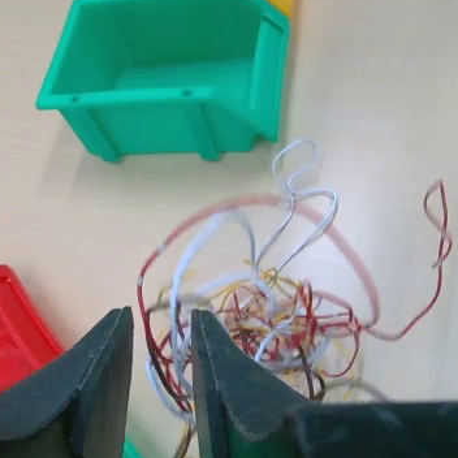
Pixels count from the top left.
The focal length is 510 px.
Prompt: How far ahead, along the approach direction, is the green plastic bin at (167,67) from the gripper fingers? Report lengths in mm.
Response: ~358 millimeters

